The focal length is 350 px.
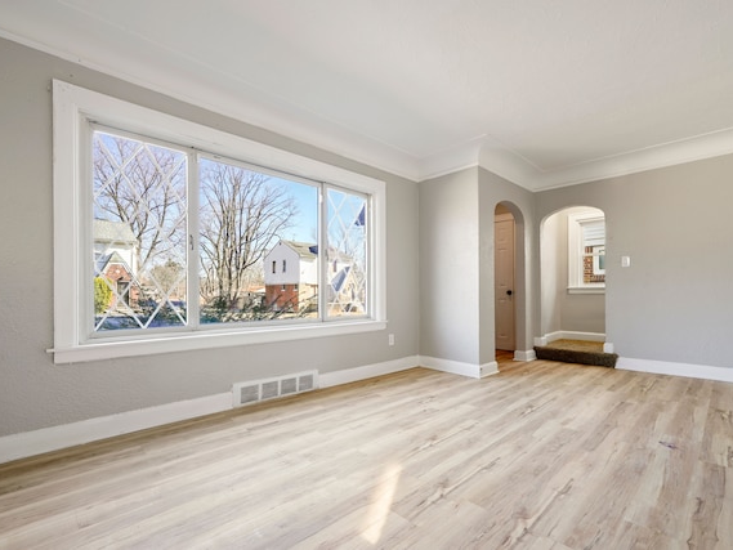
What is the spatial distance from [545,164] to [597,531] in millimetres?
4134

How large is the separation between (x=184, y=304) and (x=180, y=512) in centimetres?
156

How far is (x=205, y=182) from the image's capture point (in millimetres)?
2881

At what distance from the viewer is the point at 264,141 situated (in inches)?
121

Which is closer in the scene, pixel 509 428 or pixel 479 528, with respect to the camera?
pixel 479 528

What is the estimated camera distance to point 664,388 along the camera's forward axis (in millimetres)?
3320

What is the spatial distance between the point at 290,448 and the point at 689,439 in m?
2.52

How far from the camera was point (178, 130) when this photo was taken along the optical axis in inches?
102

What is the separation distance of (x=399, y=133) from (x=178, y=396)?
3.03m

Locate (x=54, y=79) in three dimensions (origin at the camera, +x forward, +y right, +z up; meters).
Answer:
(2.16, -1.86, 1.17)

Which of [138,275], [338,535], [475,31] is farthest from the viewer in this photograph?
[138,275]

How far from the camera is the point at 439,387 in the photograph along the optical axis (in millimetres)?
3436

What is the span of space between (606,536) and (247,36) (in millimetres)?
3134

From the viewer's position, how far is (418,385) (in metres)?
3.48

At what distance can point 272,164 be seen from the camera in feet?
10.3

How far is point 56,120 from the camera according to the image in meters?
2.15

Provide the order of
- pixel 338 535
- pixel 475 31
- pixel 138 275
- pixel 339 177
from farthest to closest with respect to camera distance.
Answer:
pixel 339 177 → pixel 138 275 → pixel 475 31 → pixel 338 535

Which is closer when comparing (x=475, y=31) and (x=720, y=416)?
(x=475, y=31)

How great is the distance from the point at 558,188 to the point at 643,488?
13.2ft

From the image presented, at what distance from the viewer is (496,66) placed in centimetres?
246

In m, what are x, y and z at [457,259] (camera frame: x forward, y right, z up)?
(4.01, 1.06, 0.18)

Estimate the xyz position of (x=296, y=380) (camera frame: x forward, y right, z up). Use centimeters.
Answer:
(319, -62, -95)

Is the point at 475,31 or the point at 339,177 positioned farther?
the point at 339,177
